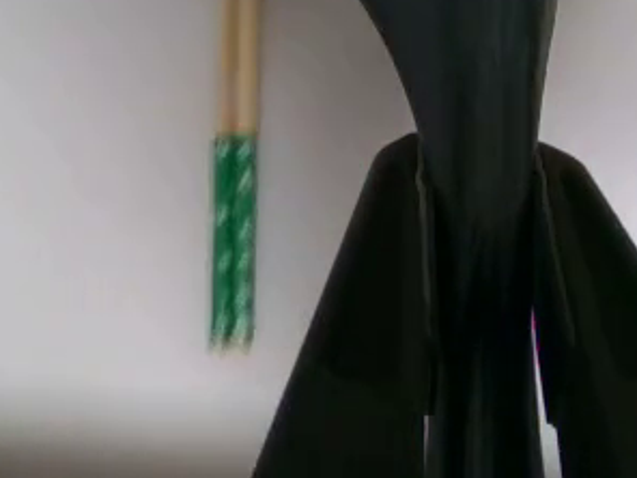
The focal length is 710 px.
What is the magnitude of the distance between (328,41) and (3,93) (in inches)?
4.22

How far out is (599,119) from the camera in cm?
21.9

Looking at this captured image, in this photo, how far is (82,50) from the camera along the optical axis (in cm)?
23.8

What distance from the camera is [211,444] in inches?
10.27

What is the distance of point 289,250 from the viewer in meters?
0.242

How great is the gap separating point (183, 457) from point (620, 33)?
20.8cm

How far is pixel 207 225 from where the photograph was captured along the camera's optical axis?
24.4cm

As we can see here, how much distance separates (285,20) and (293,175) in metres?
0.050

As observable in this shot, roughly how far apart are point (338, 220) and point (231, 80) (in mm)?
57

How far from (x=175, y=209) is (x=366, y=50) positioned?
0.272 feet

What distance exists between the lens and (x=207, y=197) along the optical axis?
0.242 metres

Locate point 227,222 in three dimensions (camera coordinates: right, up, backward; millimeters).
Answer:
(-29, 6, -241)

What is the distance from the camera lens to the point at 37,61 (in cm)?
24.0

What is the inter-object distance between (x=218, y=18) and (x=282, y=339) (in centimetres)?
10.9

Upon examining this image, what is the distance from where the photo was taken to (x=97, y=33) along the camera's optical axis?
0.774 feet

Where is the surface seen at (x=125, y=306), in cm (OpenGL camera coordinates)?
(-6.4, -2.2, -25.4)

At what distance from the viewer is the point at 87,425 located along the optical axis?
0.876 ft

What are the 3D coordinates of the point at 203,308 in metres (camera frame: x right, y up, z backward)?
(-0.037, -0.023, -0.250)
